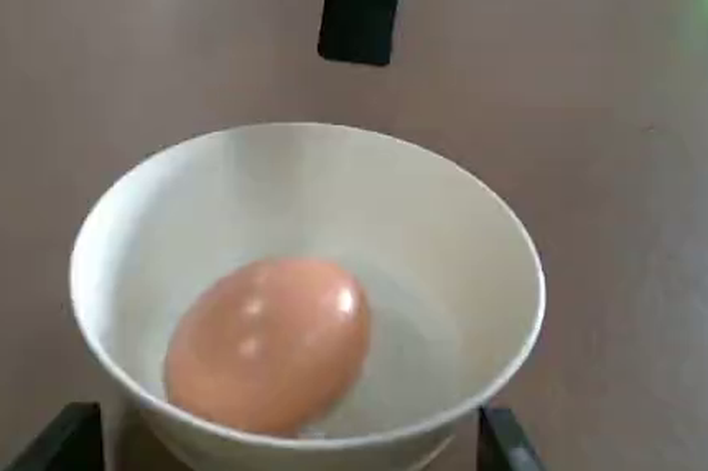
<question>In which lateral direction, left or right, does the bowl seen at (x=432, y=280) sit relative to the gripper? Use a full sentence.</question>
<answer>The bowl seen at (x=432, y=280) lies to the gripper's right.</answer>
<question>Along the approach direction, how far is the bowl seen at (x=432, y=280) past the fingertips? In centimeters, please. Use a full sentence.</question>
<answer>The remaining forward travel before the fingers are even with the bowl seen at (x=432, y=280) is 5.1 centimeters.</answer>
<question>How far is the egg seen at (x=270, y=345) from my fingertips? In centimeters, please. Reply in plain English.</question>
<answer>Straight-line range from the fingertips to the egg seen at (x=270, y=345): 1.8 centimeters.</answer>
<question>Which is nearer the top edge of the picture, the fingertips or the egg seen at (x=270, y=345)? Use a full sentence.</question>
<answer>The egg seen at (x=270, y=345) is nearer the top of the picture than the fingertips.</answer>
